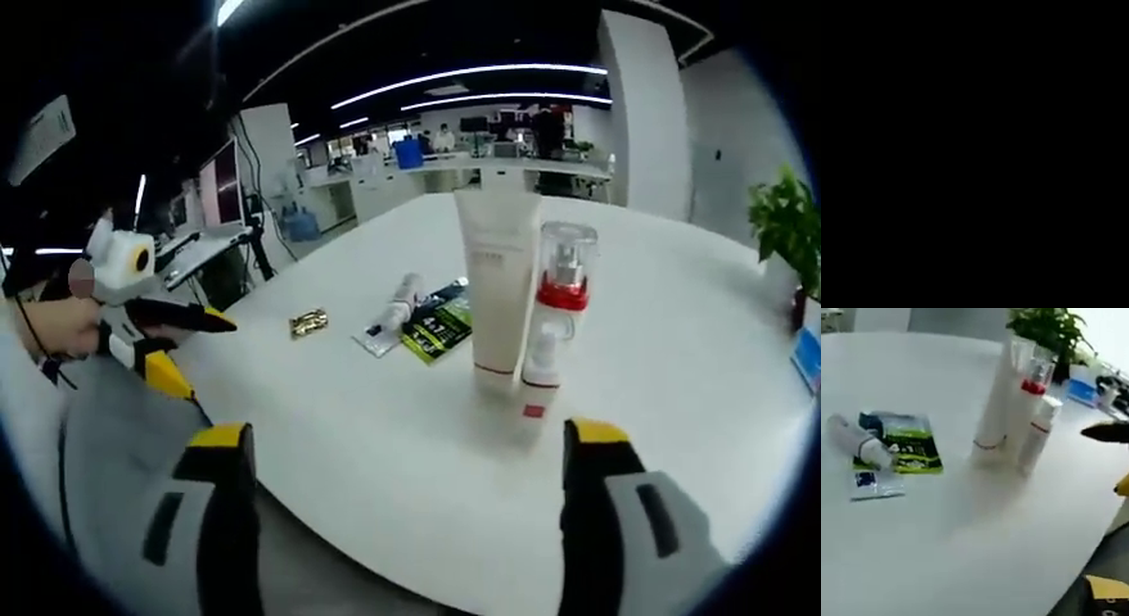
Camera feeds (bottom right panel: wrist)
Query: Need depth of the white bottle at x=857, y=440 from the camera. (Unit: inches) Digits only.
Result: 11.5
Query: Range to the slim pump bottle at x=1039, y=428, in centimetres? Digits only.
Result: 33.8
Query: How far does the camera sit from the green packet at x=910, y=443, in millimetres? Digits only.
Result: 363
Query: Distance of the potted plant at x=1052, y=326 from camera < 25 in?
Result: no
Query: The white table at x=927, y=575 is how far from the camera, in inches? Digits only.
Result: 8.3
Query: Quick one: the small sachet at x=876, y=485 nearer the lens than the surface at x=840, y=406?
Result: yes
